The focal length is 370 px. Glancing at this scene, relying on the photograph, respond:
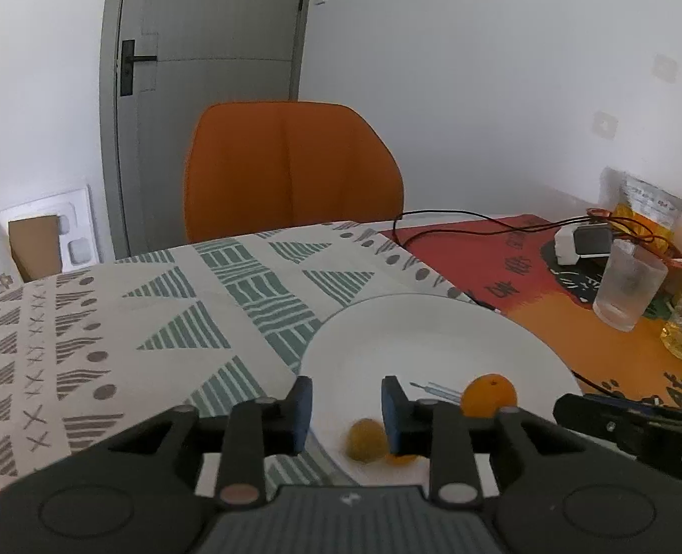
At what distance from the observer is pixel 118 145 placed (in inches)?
49.28

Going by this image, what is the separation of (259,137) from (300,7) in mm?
1171

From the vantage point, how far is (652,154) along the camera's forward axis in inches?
20.14

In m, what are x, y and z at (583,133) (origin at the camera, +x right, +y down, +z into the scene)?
(0.517, -0.319, 0.636)

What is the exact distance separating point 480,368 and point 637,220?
55.2cm

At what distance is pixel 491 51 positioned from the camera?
76.7cm

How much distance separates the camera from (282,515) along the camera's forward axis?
52 millimetres

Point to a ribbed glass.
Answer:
(628, 286)

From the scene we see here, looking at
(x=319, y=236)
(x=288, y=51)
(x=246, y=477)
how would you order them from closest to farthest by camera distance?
1. (x=246, y=477)
2. (x=319, y=236)
3. (x=288, y=51)

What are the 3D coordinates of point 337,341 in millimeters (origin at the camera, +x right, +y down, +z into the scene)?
(-3, 46, 266)

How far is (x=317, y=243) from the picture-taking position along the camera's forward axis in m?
0.472

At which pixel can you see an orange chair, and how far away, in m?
(290,167), 0.751 m

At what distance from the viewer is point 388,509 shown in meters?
0.053

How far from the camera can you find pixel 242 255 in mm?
427

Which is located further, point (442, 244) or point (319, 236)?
point (442, 244)

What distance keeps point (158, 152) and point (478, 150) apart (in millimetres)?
1234

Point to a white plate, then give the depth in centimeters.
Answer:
(434, 327), 30.7 centimeters

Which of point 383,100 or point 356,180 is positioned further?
point 383,100

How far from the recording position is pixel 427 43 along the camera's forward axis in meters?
0.929

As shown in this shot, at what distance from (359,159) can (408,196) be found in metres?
0.408

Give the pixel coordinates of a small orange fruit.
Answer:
(403,459)

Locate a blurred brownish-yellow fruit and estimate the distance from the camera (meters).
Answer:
(366,438), 0.191 meters
